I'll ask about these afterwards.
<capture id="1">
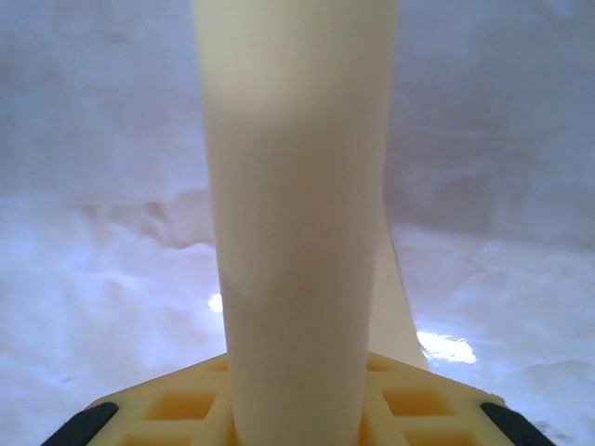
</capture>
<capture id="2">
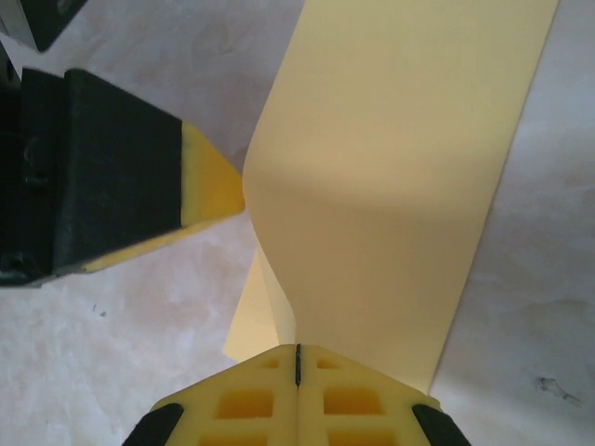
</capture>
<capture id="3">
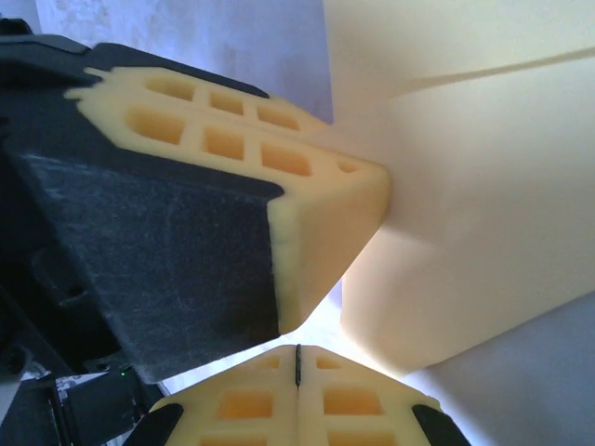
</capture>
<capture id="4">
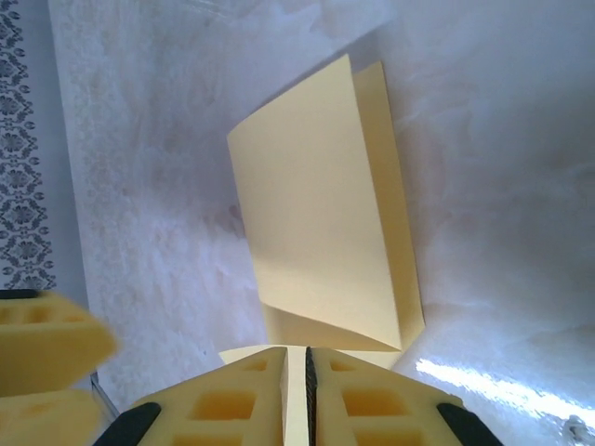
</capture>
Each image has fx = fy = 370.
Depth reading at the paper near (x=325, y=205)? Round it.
0.14 metres
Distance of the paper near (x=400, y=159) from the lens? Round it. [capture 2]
0.16 metres
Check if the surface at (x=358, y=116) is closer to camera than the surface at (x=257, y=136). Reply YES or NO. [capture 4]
YES
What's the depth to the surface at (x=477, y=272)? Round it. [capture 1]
0.13 metres
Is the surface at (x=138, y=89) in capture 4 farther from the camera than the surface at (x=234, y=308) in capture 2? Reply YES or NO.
YES
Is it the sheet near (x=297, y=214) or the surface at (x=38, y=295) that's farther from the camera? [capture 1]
the surface at (x=38, y=295)
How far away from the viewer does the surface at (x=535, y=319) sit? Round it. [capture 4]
0.10 metres
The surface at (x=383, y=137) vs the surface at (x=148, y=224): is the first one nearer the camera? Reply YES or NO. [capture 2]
NO
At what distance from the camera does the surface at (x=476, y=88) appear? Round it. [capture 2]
0.15 metres
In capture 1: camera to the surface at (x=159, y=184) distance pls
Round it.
0.16 metres
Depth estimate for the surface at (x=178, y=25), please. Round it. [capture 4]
0.24 metres
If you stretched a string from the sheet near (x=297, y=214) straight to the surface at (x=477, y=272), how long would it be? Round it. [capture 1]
0.11 metres
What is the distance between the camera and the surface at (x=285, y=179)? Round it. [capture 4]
0.15 metres
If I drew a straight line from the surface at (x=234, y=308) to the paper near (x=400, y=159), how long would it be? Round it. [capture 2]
0.11 metres
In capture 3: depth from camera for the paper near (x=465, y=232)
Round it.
0.08 metres
